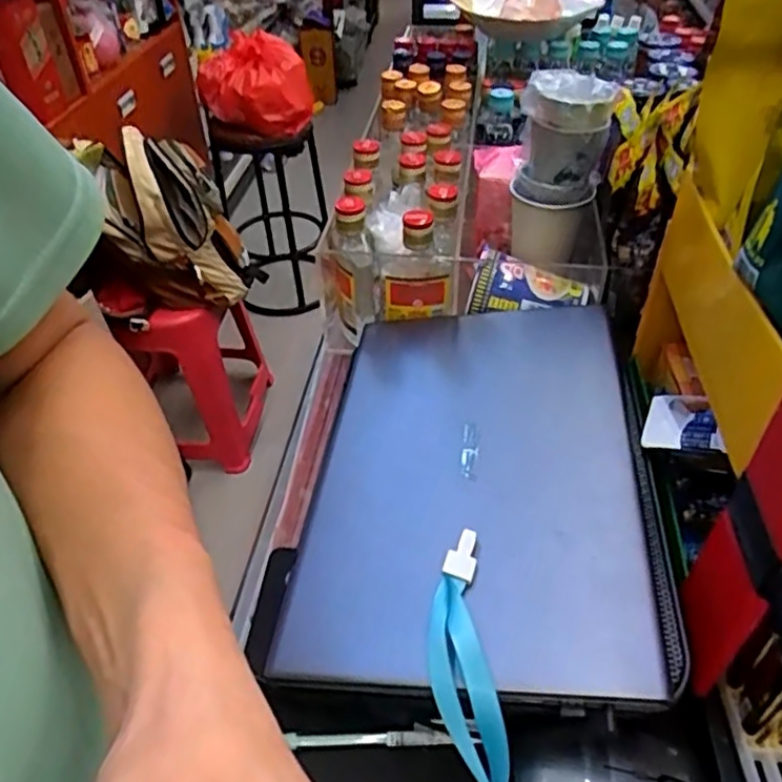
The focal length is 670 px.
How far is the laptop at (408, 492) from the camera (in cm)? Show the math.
Opposite edges: (265, 664), (665, 664)
True size ≈ 29.9 cm
Size in pixels = 665 - 265 = 400 px
Distance = focal length · true size / size in pixels = 670 · 29.9 / 400 = 50.1 cm
